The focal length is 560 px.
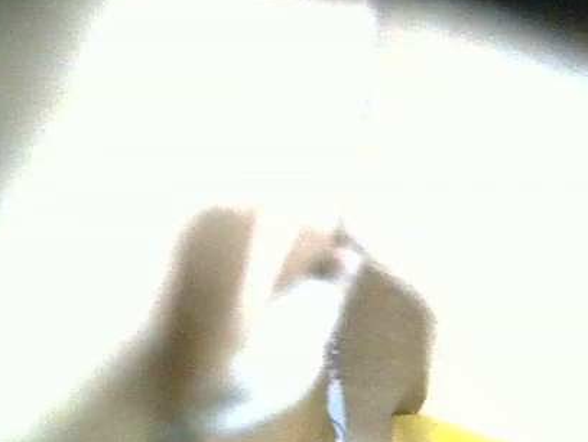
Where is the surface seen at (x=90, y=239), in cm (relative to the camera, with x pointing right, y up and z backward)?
(-4.7, -0.4, -13.2)

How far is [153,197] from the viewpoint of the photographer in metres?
0.130

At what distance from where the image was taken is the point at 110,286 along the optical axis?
0.422ft

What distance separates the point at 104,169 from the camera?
0.134 m

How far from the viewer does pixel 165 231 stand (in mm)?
127

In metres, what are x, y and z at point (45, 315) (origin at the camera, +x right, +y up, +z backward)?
(-0.057, -0.022, -0.131)

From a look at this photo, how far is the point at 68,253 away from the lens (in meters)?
0.132

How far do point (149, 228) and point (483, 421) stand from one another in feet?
0.291

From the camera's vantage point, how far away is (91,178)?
134mm

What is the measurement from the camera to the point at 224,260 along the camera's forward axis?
0.399 feet

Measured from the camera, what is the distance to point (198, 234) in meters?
0.125

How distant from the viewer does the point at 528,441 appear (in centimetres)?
12.6

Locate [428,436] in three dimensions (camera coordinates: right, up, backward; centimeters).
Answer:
(2.0, -3.2, -8.0)
